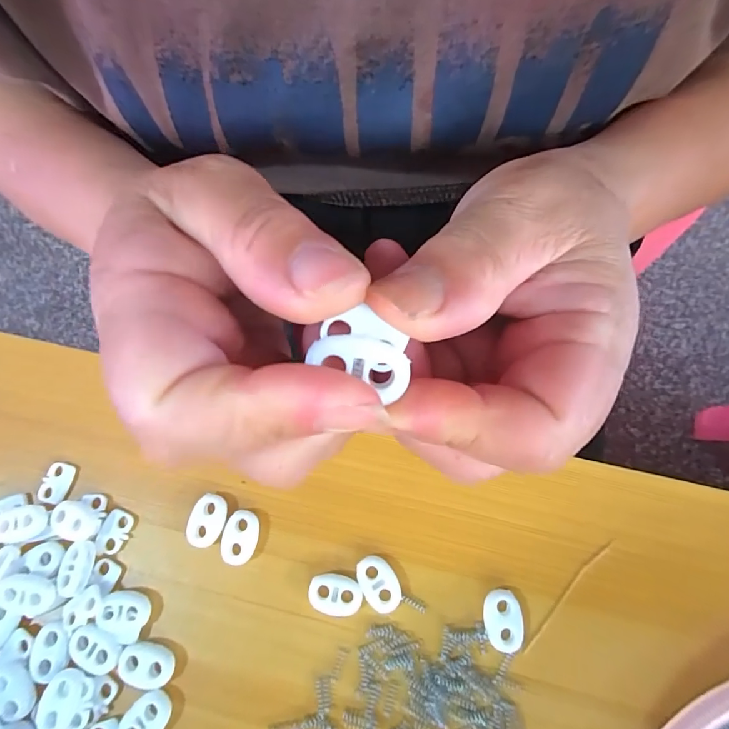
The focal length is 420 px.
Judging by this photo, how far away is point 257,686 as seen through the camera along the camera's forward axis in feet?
0.552

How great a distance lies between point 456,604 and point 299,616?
0.218 ft

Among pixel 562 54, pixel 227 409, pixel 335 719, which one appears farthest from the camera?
pixel 335 719

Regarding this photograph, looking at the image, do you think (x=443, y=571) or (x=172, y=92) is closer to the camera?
(x=172, y=92)

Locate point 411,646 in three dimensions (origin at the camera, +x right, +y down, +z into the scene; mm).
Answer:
(19, 115, 169)

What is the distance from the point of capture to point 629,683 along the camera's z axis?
0.542 ft

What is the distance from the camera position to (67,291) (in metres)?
0.832

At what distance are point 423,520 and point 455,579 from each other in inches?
1.06

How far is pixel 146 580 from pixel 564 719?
0.180m

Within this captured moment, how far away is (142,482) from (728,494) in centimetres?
26.7

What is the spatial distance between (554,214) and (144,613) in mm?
212

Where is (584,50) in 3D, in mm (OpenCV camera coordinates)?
(72, -103, 141)

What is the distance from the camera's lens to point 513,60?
142 mm

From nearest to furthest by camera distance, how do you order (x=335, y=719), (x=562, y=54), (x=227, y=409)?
(x=227, y=409), (x=562, y=54), (x=335, y=719)

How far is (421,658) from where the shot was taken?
6.67 inches

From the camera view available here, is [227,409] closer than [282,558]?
Yes

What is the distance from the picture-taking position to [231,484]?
0.635ft

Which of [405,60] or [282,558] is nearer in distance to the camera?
[405,60]

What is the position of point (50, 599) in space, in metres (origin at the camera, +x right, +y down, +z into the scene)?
(-0.133, 0.100, 0.175)

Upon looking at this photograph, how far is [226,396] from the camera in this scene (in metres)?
0.075

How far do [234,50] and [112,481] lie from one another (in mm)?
186

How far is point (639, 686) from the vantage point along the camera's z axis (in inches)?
6.47

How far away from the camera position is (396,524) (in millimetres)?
188
